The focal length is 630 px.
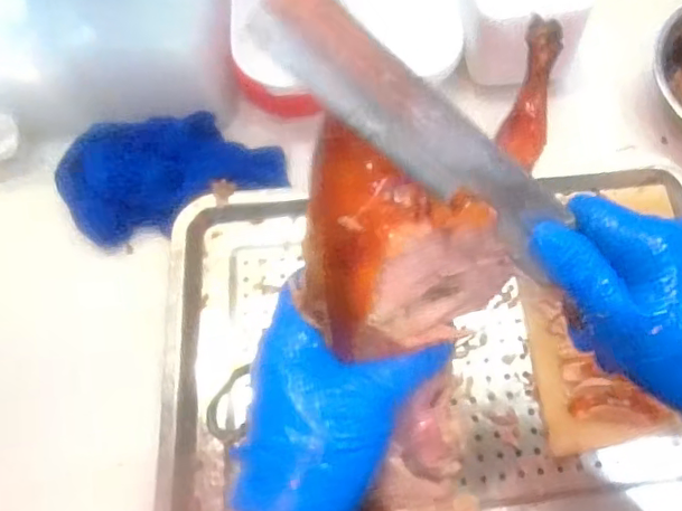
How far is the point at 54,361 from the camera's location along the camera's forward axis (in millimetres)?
674

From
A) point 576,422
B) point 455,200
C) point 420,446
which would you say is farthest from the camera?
point 576,422

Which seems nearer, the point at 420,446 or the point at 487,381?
the point at 420,446

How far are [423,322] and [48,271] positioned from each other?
51.4 cm

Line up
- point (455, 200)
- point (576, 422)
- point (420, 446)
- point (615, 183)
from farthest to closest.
point (615, 183), point (576, 422), point (420, 446), point (455, 200)

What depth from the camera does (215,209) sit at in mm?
608

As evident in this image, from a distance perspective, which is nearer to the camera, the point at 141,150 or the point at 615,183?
the point at 615,183

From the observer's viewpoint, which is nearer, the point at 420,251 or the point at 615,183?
the point at 420,251

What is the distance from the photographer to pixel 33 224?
2.280 ft

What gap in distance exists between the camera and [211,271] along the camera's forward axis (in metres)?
0.606

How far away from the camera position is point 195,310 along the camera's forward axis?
59.6cm

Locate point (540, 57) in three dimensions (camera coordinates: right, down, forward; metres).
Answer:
(0.087, -0.086, 0.260)

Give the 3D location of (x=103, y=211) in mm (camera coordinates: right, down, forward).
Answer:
(-215, -43, 642)

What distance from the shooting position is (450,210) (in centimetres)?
26.8

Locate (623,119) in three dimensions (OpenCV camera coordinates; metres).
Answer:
(0.307, -0.148, 0.638)

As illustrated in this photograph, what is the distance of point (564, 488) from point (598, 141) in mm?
346

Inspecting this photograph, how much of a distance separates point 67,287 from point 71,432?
0.454 ft

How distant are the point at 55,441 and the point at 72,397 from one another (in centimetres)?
4.1

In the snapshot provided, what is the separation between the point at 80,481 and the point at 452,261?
52.0 cm

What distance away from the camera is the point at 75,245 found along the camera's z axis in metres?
0.693

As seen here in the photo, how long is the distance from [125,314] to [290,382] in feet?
1.405

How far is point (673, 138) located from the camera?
0.620 m

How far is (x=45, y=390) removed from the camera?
0.669 metres
